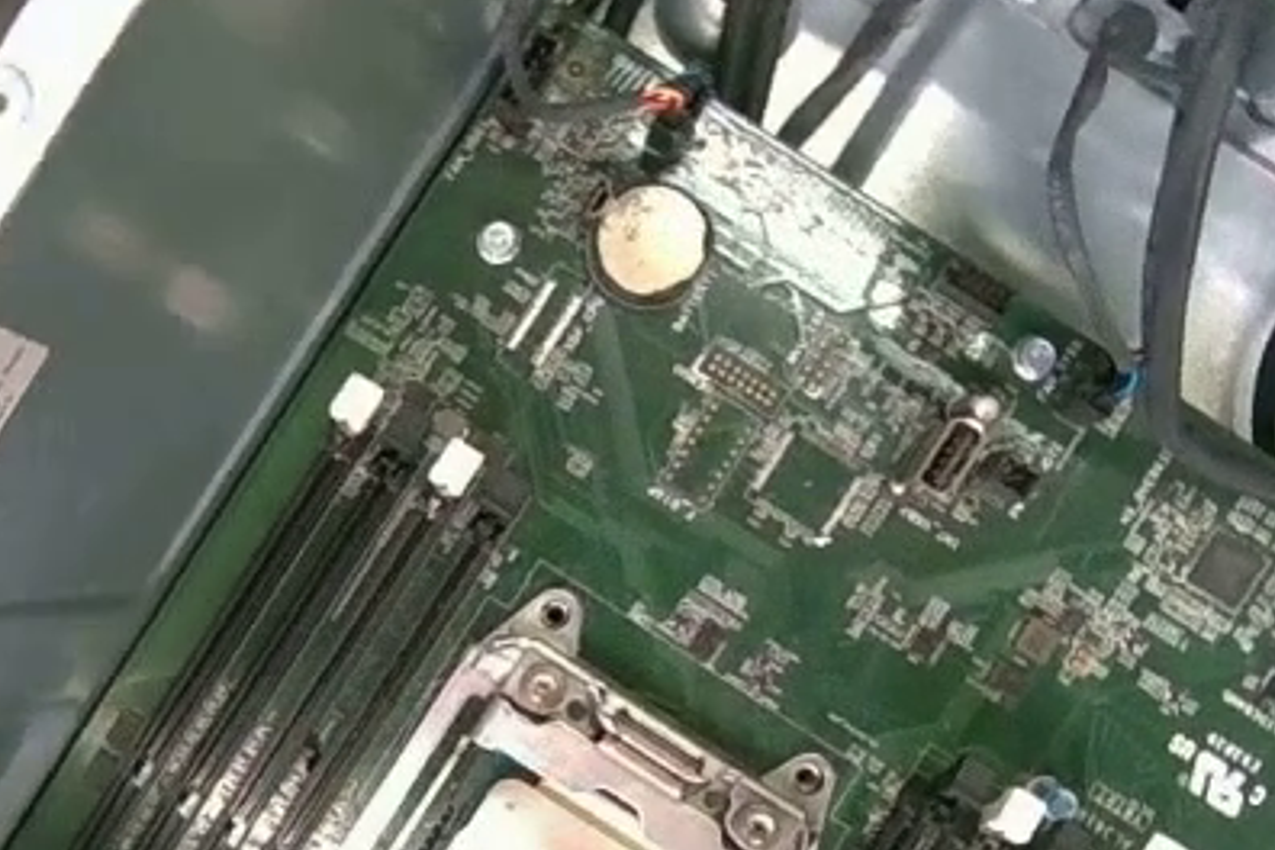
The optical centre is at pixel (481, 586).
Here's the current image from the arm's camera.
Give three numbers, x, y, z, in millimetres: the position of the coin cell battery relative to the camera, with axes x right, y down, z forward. (31, -62, 230)
